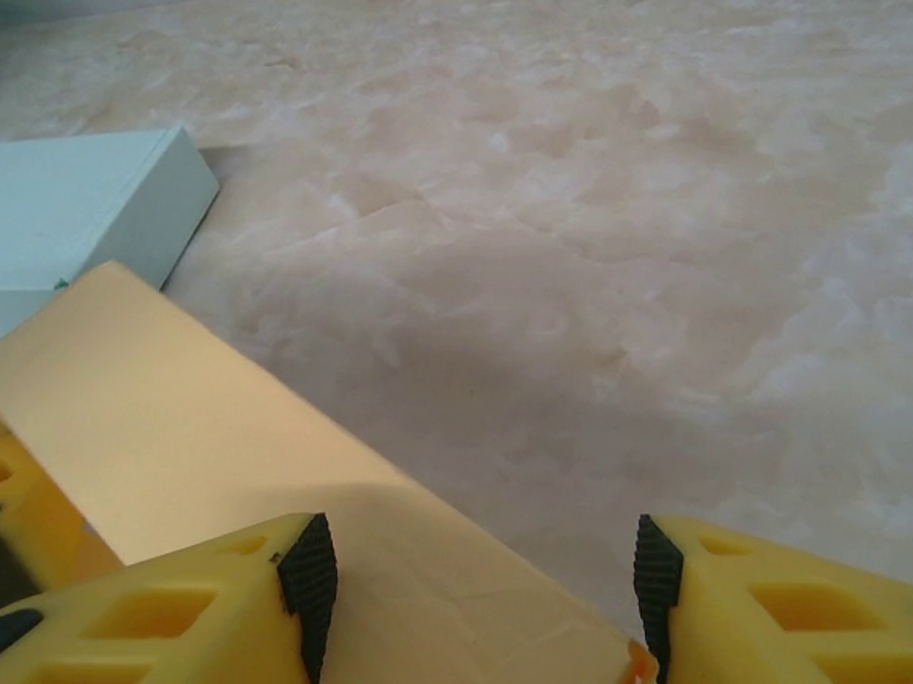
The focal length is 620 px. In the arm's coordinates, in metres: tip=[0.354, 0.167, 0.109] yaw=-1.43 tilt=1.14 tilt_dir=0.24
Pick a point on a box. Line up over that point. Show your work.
Box: at (65, 204)
Spot straight below the gripper: (485, 546)
Offset right in the image ≈ -0.202 m
Offset up in the image ≈ 0.183 m
Image right, in the arm's axes = (cos(yaw), sin(yaw)) = (cos(-1.43), sin(-1.43)) = (0.140, -0.990)
Image up, in the arm's axes = (-sin(yaw), cos(yaw)) = (0.990, 0.140)
Move = offset right · image right + offset up · image up = -0.202 · (0.140, -0.990) + 0.183 · (0.990, 0.140) = (0.153, 0.226) m
Goal = tip + move = (0.354, 0.167) + (0.153, 0.226) = (0.507, 0.393) m
Length of the move = √(0.153² + 0.226²) = 0.273 m
Lined up to begin with (within 0.02 m)? 0.273 ≥ 0.02, so no
